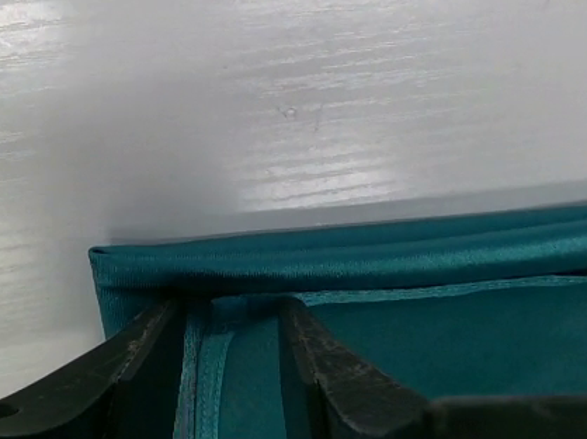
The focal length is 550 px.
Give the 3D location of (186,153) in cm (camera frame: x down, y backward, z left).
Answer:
(-1.7, -14.4, 2.8)

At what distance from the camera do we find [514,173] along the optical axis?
0.177 meters

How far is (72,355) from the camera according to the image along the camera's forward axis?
0.516ft

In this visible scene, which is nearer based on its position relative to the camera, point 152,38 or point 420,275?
point 152,38

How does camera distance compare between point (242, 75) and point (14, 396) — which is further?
point (242, 75)

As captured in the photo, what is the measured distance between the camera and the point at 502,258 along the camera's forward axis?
172 mm

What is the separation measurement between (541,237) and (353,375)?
109 mm

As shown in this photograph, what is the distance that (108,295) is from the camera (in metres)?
0.144

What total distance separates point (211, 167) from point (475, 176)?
81 mm

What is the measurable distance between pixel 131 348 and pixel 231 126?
0.065 meters

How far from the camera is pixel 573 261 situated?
0.180 metres

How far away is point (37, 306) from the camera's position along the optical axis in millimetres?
148

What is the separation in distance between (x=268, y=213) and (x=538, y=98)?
8.7cm

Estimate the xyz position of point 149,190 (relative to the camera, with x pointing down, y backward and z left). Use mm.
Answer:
(-8, -145, 39)

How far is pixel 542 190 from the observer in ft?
0.599

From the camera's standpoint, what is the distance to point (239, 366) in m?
0.170

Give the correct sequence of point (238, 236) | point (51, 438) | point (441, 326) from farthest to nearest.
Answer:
point (441, 326), point (238, 236), point (51, 438)

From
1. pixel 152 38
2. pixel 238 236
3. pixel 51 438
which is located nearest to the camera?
pixel 51 438

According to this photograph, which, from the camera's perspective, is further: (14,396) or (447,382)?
(447,382)

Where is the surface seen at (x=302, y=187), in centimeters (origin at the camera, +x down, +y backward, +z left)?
(-0.9, -15.8, -0.2)

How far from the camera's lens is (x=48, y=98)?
129 mm

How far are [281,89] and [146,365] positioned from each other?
7.8 centimetres

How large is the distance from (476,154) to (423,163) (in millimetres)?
17
